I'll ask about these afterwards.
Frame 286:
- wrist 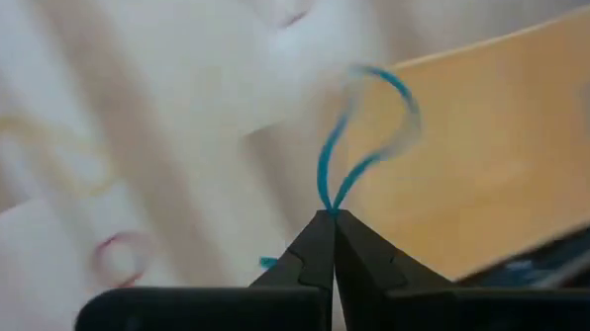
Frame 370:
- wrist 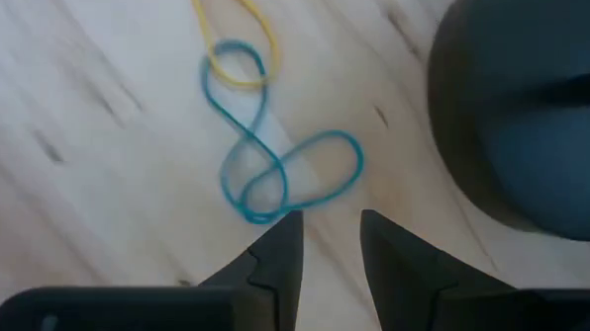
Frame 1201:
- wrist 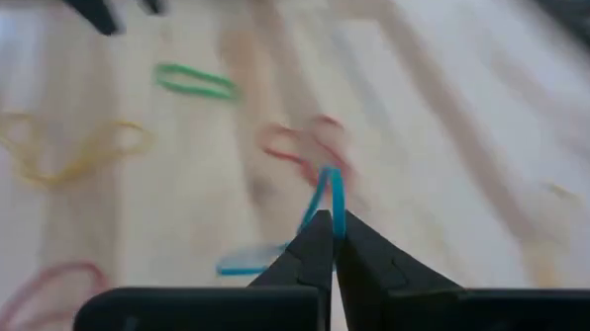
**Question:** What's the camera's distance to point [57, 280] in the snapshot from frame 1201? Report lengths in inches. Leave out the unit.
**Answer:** 7.7

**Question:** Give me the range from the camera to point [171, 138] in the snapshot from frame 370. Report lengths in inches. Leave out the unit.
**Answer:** 5.3

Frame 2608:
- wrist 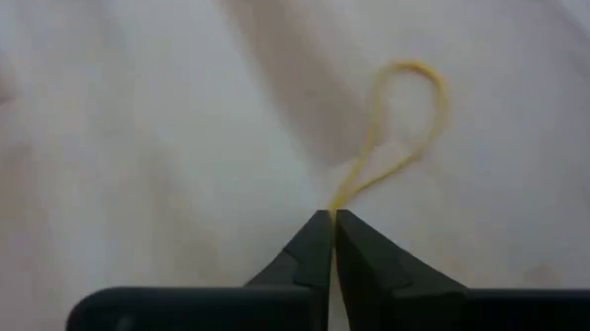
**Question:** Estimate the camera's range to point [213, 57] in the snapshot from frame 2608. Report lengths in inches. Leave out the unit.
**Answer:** 5.3

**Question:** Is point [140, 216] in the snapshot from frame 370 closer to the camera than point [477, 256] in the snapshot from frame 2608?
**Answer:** no

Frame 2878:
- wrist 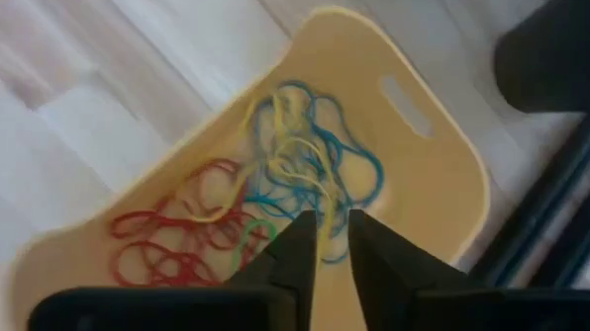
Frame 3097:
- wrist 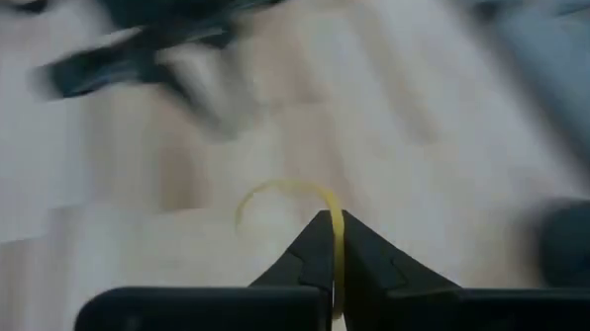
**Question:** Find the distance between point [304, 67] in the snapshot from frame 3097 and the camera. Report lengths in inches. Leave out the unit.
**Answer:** 16.6

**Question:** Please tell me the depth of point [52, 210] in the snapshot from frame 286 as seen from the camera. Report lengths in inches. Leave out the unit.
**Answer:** 8.9

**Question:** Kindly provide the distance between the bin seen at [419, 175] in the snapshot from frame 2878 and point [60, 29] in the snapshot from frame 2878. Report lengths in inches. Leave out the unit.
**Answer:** 9.8

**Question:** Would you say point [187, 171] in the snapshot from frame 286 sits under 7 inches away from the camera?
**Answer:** no

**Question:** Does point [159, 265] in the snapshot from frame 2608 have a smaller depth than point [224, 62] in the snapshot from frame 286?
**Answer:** yes

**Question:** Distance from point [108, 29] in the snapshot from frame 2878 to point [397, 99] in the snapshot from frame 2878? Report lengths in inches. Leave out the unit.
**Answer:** 7.4

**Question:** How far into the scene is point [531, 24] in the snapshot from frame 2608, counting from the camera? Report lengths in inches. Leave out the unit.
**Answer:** 5.3

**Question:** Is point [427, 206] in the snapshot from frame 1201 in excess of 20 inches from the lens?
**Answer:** no

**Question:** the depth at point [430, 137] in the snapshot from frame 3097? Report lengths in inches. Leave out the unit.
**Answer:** 15.4

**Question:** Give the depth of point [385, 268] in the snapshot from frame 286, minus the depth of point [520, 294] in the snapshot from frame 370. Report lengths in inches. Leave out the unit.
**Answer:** 1.0

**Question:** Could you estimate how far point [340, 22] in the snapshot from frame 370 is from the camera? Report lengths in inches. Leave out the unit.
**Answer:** 6.0

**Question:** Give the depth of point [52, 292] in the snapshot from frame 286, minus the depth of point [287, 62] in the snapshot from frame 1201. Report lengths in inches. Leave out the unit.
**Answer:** -3.1

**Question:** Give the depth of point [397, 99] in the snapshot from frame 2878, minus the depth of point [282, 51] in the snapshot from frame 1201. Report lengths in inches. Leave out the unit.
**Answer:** -4.8

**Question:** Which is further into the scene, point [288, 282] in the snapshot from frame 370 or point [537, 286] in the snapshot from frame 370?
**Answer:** point [537, 286] in the snapshot from frame 370

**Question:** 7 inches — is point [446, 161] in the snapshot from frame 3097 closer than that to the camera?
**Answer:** no

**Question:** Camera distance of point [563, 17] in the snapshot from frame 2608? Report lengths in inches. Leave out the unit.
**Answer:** 5.3

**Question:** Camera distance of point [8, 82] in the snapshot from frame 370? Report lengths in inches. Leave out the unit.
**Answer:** 4.8

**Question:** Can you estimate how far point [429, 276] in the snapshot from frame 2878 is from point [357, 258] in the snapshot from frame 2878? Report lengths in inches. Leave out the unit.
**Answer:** 1.2

